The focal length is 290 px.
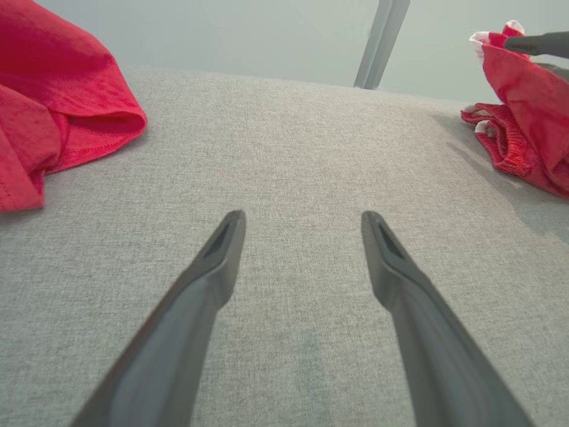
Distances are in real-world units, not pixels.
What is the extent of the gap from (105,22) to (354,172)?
62.2 cm

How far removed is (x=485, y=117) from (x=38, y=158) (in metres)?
0.407

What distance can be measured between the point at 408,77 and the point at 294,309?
0.771 meters

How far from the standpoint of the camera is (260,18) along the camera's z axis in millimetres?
585

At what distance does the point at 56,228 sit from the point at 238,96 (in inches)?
8.51

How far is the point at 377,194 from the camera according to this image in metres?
0.229

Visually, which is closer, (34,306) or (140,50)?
(34,306)

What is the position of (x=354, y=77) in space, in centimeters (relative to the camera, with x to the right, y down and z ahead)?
(17.7, -34.1, 70.8)

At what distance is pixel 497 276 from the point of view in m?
0.194

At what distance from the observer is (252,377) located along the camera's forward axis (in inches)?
5.49

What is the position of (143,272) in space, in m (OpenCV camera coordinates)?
(-0.078, 0.033, 0.163)

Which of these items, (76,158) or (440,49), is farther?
(440,49)

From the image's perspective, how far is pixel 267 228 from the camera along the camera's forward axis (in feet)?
0.634

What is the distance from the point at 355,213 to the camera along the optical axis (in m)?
0.213

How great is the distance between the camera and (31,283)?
0.151 meters

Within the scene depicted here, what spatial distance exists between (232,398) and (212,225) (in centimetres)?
9.7

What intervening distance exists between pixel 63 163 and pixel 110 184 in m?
0.040

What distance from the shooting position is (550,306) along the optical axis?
0.608 ft

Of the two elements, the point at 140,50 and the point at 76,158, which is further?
the point at 140,50

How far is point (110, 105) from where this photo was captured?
0.232 m

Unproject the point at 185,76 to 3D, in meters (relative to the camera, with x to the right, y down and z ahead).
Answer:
(-0.119, -0.166, 0.345)

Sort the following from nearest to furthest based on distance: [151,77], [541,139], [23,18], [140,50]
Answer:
[23,18]
[541,139]
[151,77]
[140,50]

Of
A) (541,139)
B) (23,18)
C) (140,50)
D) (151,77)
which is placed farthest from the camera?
(140,50)
